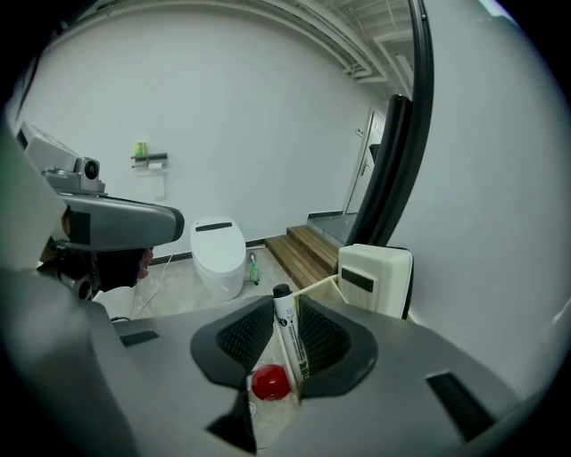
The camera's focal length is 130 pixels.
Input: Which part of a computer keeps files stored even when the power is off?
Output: The storage drive
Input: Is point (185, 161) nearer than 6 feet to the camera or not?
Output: yes
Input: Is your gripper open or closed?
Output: Your gripper is partly closed, with its jaws around a marker.
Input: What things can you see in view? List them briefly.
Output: toilet, marker, red round object, wooden steps, wall-mounted holder, green bottle, white box-like object
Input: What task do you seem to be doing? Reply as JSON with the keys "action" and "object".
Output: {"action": "pick up or place", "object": "marker"}
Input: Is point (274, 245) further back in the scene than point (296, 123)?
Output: yes
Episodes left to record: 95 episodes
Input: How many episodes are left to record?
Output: 95 episodes
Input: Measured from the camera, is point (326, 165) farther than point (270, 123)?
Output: yes
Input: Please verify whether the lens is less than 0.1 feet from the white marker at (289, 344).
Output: no
